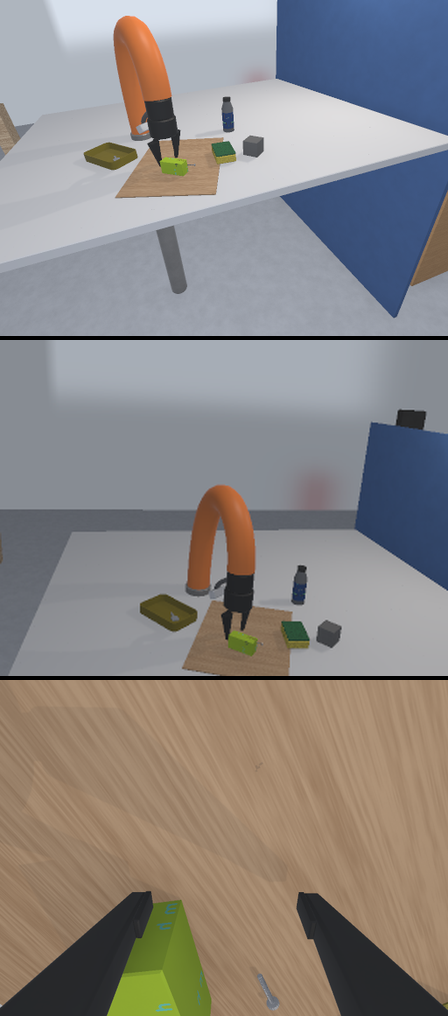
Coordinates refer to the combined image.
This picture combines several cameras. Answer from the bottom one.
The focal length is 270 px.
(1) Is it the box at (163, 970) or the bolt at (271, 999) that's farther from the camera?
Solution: the bolt
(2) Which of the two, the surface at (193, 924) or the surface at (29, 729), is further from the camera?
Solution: the surface at (193, 924)
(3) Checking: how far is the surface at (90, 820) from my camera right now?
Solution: 110 millimeters
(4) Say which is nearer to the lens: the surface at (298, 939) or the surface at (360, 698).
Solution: the surface at (360, 698)
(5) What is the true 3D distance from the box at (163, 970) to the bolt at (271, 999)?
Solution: 86 millimeters
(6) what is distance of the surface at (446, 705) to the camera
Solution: 89 millimeters
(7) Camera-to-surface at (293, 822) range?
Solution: 108 millimeters
